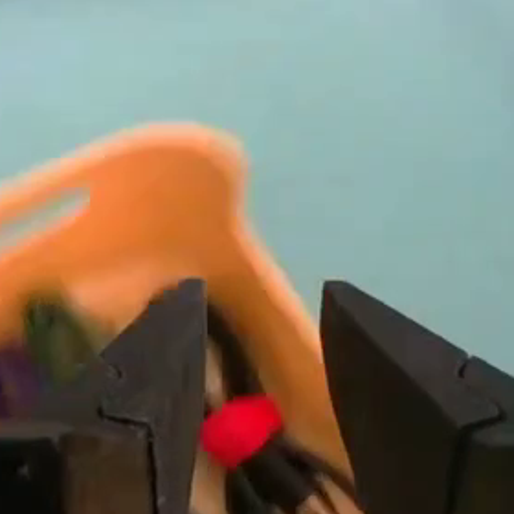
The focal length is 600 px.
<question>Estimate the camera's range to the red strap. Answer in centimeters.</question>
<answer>22.0 cm</answer>
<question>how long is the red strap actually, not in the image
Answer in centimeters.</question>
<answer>3.0 cm</answer>
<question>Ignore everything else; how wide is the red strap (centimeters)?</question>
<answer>2.0 cm</answer>
